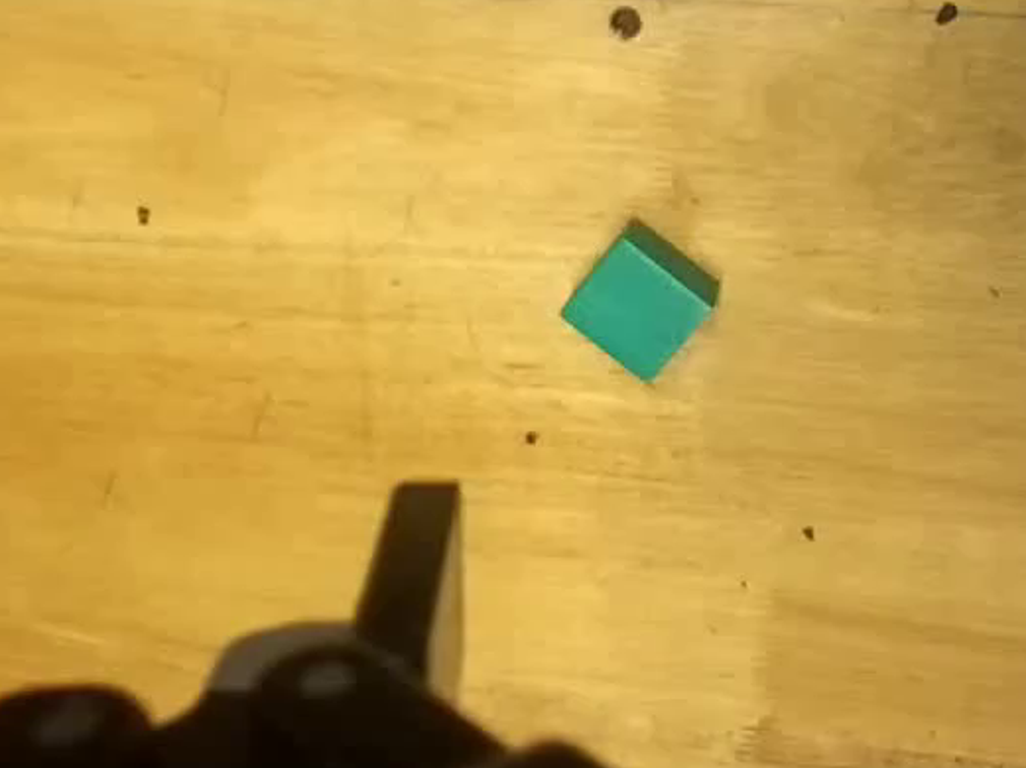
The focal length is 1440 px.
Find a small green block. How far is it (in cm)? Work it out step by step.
Pixel: (642, 302)
Opposite edges: (603, 351), (683, 250)
Apparent span = √((683 - 603)² + (351 - 250)²) = 129 px
Physical span ≈ 3.8 cm
Depth = focal length · physical span / apparent span = 1440 · 3.8 / 129 = 42.4 cm
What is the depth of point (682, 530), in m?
0.466
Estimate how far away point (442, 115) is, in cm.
43.6
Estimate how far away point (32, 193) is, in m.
0.466
